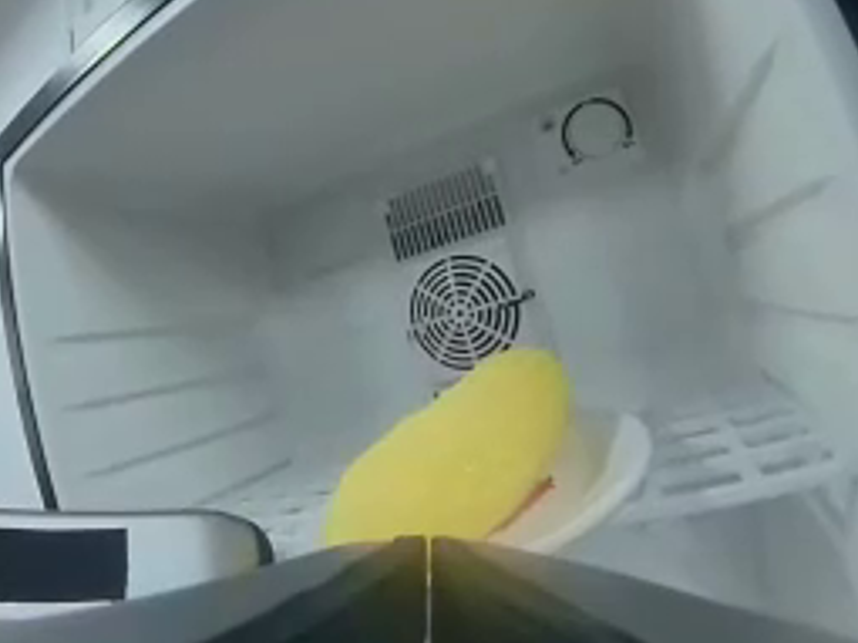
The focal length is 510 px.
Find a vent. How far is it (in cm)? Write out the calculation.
Location: (459, 207)
Opposite edges: (393, 234), (496, 192)
Size in pixels = √((496 − 393)² + (234 − 192)²) = 111 px
True size ≈ 8.2 cm
Depth = focal length × true size ÷ size in pixels = 510 × 8.2 ÷ 111 = 37.7 cm
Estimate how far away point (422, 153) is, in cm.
36.6
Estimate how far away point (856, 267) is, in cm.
11.9
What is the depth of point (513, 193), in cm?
34.3
